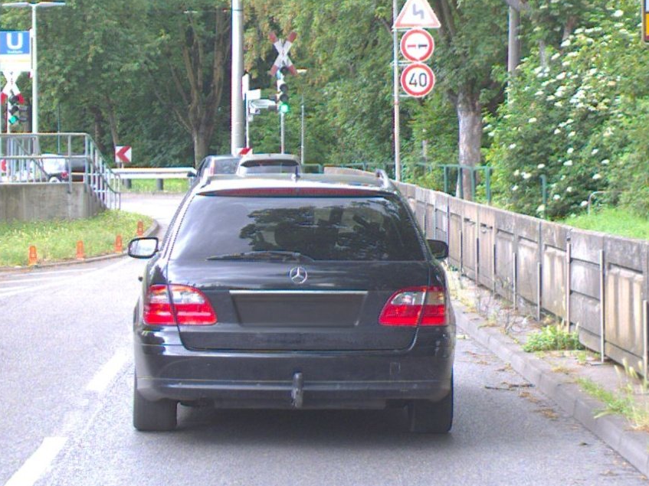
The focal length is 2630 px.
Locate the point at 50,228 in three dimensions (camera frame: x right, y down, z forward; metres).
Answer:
(-4.67, -0.25, 44.68)

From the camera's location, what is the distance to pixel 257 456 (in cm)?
1382

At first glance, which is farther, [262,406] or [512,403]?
[512,403]

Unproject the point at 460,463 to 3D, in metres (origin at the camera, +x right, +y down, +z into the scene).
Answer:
(0.72, 1.15, 13.80)

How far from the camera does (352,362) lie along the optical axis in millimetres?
13334

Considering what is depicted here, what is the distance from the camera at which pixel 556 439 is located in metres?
15.0

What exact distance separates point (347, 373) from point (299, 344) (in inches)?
12.8

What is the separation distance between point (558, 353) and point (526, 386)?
174 cm

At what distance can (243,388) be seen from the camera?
1336 centimetres

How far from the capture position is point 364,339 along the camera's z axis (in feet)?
43.8

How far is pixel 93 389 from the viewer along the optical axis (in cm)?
1773

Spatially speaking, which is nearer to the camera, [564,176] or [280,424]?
[280,424]

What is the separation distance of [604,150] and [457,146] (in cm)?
2060

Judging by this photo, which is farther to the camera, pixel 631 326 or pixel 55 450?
pixel 631 326

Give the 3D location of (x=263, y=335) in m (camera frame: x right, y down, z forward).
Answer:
(-0.31, 0.47, 13.35)

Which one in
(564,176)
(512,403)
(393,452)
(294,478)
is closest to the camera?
(294,478)

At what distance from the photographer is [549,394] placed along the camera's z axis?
58.6 ft

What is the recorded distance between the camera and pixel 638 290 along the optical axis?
17.8 metres

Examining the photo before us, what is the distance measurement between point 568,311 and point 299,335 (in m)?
9.57

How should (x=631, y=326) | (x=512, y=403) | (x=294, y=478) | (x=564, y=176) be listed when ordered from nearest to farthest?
(x=294, y=478)
(x=512, y=403)
(x=631, y=326)
(x=564, y=176)

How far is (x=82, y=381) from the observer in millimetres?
18200

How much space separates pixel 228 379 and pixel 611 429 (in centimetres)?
277

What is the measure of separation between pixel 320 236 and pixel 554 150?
108 ft
